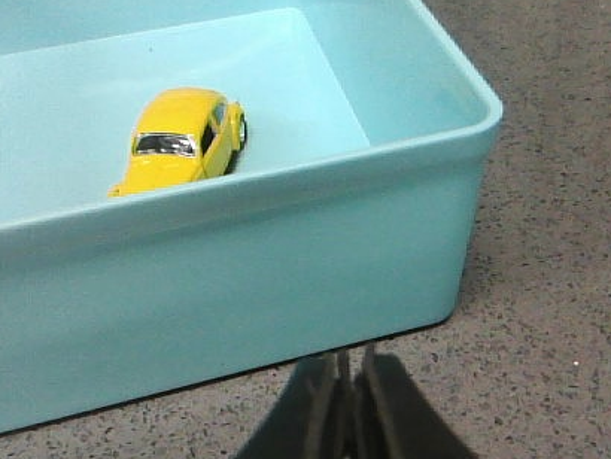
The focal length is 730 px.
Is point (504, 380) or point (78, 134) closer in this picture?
point (504, 380)

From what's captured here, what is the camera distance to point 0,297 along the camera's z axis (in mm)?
229

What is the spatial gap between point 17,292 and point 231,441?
9.4 centimetres

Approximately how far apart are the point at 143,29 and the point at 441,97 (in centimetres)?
29.6

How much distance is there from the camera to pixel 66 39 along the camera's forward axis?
50.1cm

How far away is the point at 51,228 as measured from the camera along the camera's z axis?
21.4 centimetres

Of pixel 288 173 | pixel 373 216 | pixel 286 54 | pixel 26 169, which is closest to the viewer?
pixel 288 173

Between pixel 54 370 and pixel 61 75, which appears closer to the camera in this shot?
pixel 54 370

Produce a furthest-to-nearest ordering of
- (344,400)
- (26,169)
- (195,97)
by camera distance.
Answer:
(26,169) → (195,97) → (344,400)

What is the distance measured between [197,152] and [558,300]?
176 mm

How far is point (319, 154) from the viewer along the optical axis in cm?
38.9

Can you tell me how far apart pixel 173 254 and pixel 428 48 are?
0.13 meters

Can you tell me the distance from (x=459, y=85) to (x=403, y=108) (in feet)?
0.23

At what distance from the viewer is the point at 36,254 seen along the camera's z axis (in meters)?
0.22

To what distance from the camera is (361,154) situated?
0.22m

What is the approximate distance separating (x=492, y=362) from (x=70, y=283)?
6.28 inches

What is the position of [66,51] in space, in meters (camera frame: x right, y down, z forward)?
(-0.157, -0.117, 0.496)

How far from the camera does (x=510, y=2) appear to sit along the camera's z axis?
504mm

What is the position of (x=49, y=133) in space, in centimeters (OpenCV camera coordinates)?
(-14.5, -5.4, 42.6)

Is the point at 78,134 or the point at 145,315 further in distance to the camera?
the point at 78,134

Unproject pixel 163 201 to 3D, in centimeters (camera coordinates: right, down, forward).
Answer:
(-4.1, -0.8, 21.6)

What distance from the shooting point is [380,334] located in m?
0.29

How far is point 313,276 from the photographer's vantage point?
25.7cm
